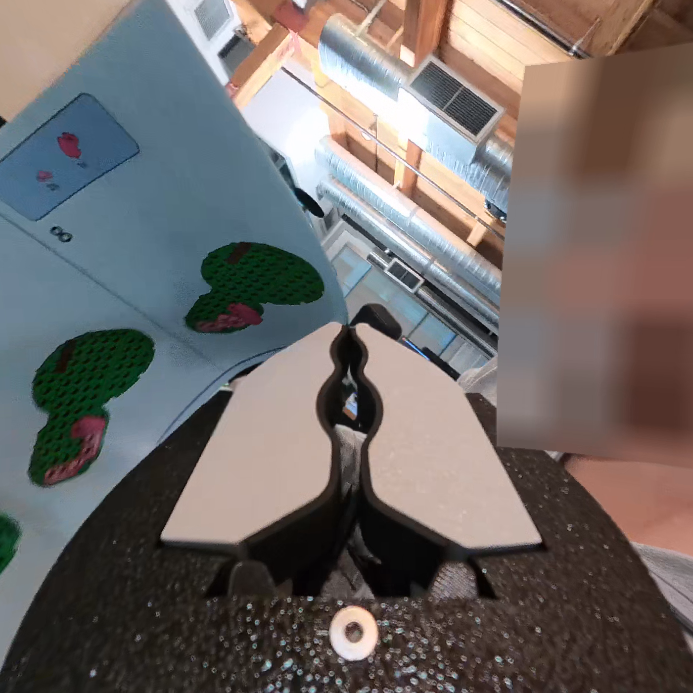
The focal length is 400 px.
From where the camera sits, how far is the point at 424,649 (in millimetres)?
47

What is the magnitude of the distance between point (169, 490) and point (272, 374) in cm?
3.8

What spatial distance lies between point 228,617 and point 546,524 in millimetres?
51

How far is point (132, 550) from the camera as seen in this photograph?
6.2cm

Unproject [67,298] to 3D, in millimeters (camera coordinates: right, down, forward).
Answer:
(-100, -17, 145)

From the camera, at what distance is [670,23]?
2227 mm

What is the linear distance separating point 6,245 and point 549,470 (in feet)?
0.546

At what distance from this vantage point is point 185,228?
139 millimetres

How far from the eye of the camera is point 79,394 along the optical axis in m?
0.146

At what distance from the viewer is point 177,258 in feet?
0.480

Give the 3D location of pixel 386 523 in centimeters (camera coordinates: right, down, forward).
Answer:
(0.7, 3.1, 6.8)

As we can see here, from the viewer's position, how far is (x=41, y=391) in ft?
0.464

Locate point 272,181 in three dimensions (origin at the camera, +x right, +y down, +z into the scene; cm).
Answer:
(-2.2, -5.0, 12.3)

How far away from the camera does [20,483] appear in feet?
0.492

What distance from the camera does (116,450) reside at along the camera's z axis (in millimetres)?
161
